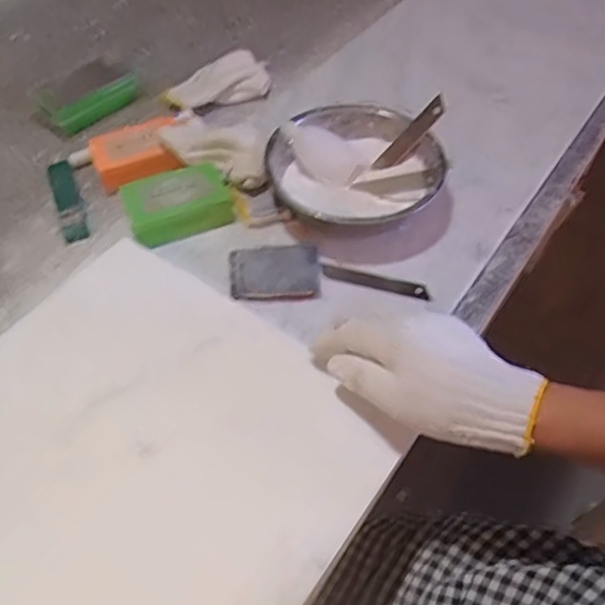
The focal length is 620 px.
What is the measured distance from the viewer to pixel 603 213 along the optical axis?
1.624 metres

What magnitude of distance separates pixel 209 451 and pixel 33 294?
0.230m

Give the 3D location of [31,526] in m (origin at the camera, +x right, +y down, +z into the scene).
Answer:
(-0.172, 0.143, 0.393)

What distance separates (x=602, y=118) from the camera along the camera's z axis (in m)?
0.708

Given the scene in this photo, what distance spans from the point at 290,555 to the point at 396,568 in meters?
0.165

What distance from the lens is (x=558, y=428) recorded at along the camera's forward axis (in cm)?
35.8

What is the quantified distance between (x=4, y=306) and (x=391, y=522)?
380 mm

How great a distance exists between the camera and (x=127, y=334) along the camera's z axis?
480mm

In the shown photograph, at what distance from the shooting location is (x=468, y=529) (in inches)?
19.39

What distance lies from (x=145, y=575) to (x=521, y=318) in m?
1.311

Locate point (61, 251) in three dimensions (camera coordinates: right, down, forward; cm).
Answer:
(-22.2, -4.7, 56.9)

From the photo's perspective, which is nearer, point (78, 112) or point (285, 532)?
point (285, 532)

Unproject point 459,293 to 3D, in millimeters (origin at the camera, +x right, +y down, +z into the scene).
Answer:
(137, -8, 538)

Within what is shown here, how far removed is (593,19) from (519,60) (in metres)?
0.156

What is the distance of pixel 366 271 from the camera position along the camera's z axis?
1.797 feet

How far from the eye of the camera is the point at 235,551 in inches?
14.95

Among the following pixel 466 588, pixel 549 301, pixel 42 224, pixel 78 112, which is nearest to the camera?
pixel 466 588

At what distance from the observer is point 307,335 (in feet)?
1.674

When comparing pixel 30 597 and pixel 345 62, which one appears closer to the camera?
pixel 30 597

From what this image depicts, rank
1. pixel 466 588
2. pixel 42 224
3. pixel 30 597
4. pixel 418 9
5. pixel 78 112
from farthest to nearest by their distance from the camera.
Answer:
pixel 418 9 → pixel 78 112 → pixel 42 224 → pixel 466 588 → pixel 30 597

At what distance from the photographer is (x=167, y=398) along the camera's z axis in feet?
1.475

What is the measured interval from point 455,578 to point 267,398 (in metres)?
0.204

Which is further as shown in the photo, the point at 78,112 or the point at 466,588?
the point at 78,112
